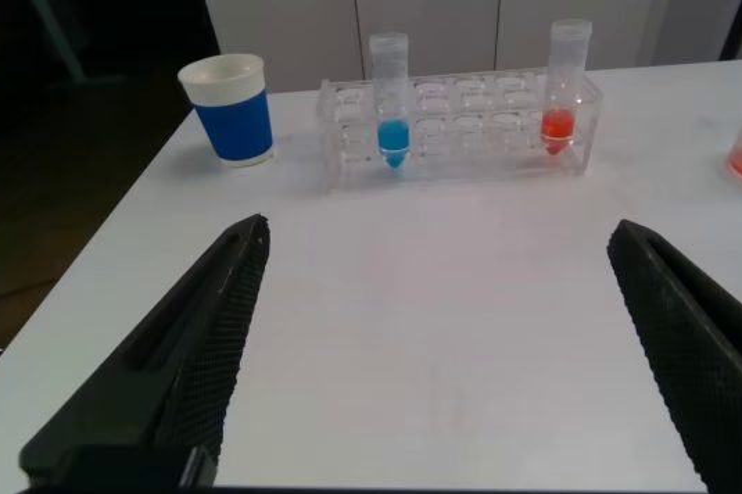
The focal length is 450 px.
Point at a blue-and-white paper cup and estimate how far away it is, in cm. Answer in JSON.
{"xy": [225, 83], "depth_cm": 39.5}
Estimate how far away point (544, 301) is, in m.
0.296
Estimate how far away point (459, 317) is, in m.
0.290
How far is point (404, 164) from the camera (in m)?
0.414
